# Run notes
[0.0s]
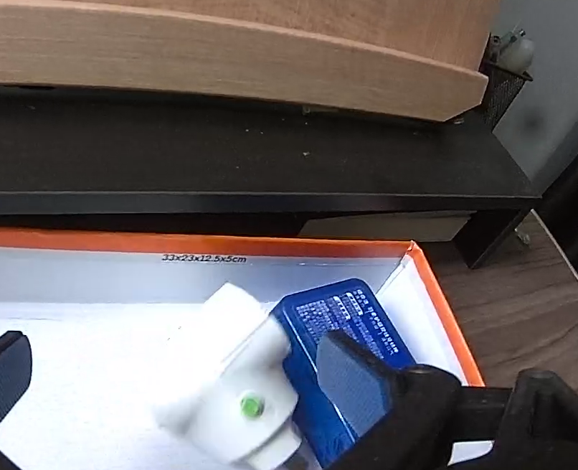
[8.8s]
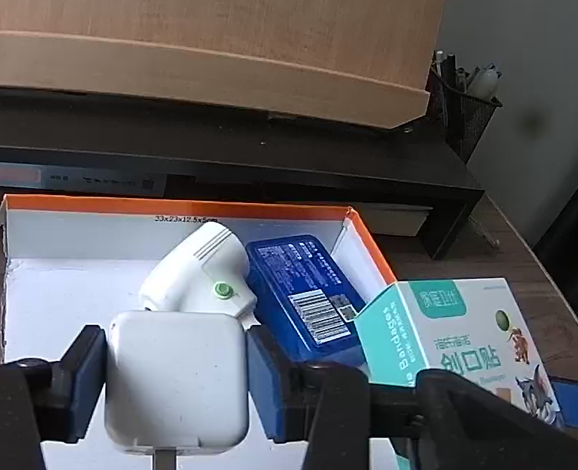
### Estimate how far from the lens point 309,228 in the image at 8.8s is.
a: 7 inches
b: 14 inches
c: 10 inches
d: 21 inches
b

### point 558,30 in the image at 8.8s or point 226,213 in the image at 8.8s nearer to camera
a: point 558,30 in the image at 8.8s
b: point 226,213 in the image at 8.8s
b

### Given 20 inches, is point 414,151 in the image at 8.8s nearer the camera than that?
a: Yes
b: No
a

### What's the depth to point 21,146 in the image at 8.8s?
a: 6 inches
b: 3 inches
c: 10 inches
c

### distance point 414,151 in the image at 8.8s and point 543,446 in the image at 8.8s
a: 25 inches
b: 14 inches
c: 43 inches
b

